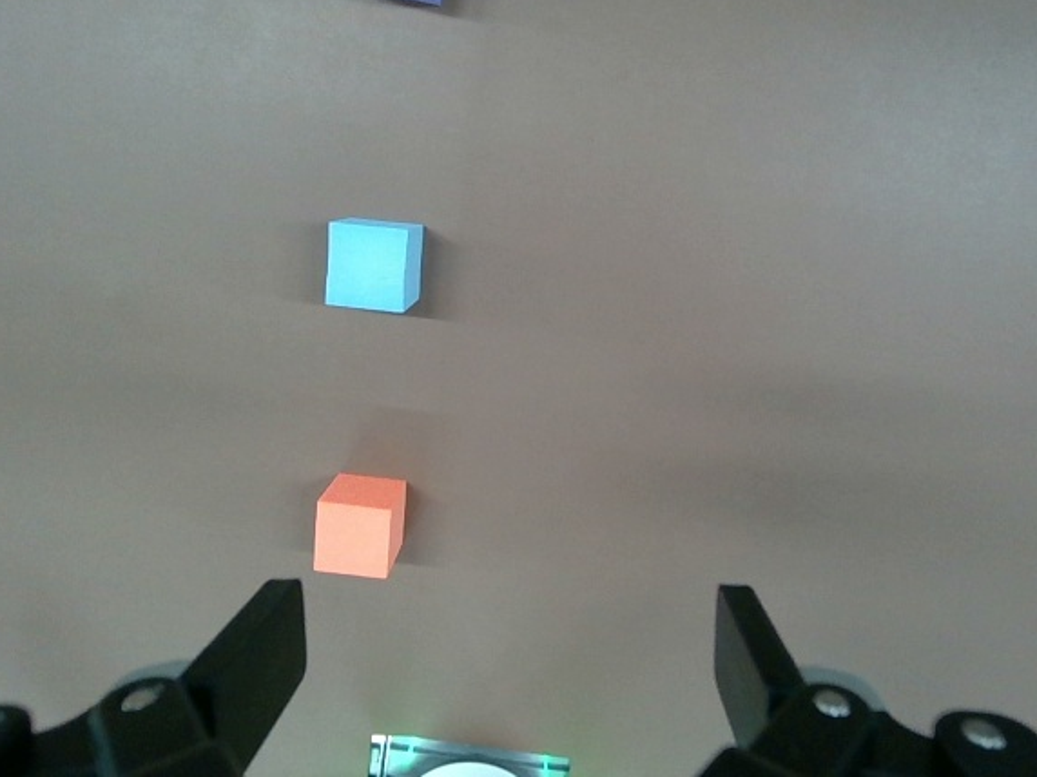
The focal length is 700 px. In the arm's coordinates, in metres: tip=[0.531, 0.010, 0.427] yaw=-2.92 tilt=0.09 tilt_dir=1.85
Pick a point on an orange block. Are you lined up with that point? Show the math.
Orange block: pixel (359, 506)
Going straight down, the gripper lands at: (542, 310)
Gap right in the picture ≈ -0.149 m
Gap up in the picture ≈ -0.151 m
Picture right, in the arm's axes = (cos(yaw), sin(yaw)) = (cos(-2.92), sin(-2.92)) = (-0.976, -0.220)
Picture up, in the arm's axes = (-sin(yaw), cos(yaw)) = (0.220, -0.976)
Move = gap right * picture right + gap up * picture up = -0.149 * (-0.976, -0.220) + (-0.151) * (0.220, -0.976) = (0.112, 0.180) m
New position = tip + move = (0.531, 0.010) + (0.112, 0.180) = (0.643, 0.190) m
Distance to move = sqrt(0.112^2 + 0.180^2) = 0.212 m
Lined up (within 0.02 m)? 0.212 >= 0.02, so no
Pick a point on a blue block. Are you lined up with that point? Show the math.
Blue block: pixel (374, 256)
Going straight down, the gripper lands at: (542, 310)
Gap right in the picture ≈ -0.121 m
Gap up in the picture ≈ 0.051 m
Picture right, in the arm's axes = (cos(yaw), sin(yaw)) = (cos(-2.92), sin(-2.92)) = (-0.976, -0.220)
Picture up, in the arm's axes = (-sin(yaw), cos(yaw)) = (0.220, -0.976)
Move = gap right * picture right + gap up * picture up = -0.121 * (-0.976, -0.220) + 0.051 * (0.220, -0.976) = (0.129, -0.023) m
New position = tip + move = (0.531, 0.010) + (0.129, -0.023) = (0.660, -0.013) m
Distance to move = sqrt(0.129^2 + (-0.023)^2) = 0.131 m
Lined up (within 0.02 m)? 0.131 >= 0.02, so no
